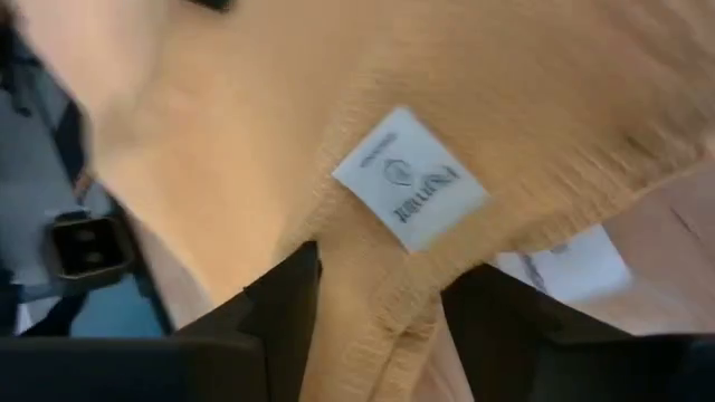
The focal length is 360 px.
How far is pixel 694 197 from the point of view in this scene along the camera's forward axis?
3.90 inches

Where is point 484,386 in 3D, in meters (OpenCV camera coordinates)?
(0.028, 0.040, 0.078)

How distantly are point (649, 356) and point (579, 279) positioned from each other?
3.41 inches

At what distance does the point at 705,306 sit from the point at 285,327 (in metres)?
0.115

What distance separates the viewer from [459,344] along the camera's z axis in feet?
0.298

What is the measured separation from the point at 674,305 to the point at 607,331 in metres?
0.067

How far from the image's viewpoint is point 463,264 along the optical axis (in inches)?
3.59

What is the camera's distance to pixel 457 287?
9.1 cm

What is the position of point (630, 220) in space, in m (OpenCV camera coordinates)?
(0.082, 0.006, 0.107)

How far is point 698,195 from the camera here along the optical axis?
9.9 centimetres

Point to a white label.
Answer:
(412, 178)

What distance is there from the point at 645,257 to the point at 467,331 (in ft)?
0.211

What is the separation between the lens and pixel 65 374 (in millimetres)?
34

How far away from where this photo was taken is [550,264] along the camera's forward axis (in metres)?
0.120

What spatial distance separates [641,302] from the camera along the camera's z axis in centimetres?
10.8

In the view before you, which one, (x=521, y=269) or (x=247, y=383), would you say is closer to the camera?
(x=247, y=383)

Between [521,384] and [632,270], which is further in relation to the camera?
[632,270]
